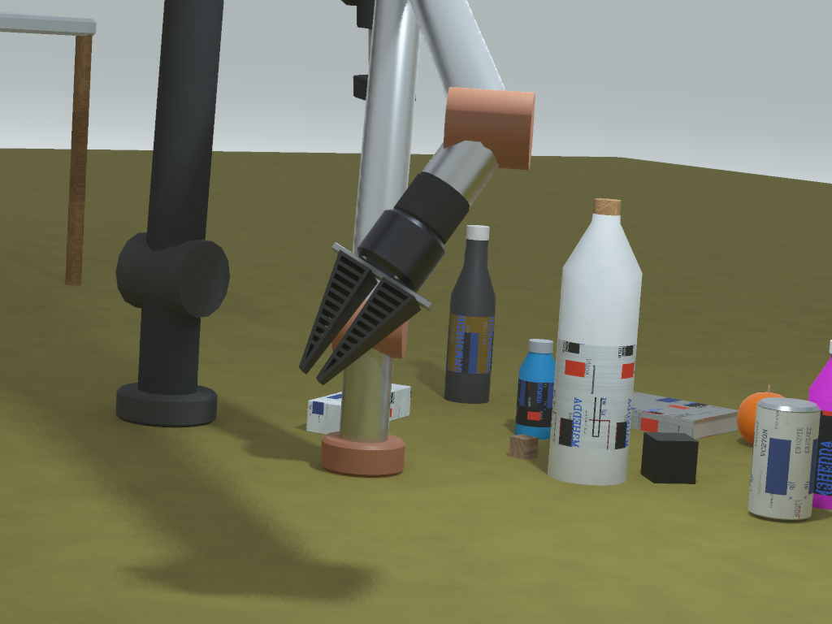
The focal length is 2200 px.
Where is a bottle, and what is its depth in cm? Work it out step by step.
Pixel: (595, 354)
Opposite edges: (586, 484), (607, 199)
Size in pixels = sqrt((607 - 586)**2 + (484 - 199)**2) = 286 px
Physical size ~ 31.4 cm
Distance = focal length * physical size / size in pixels = 2200 * 31.4 / 286 = 241.5 cm
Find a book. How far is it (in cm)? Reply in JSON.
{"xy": [680, 416], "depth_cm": 274.8}
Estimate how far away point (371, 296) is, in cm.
192.4
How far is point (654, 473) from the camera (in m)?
2.448
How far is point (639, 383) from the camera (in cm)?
314.7
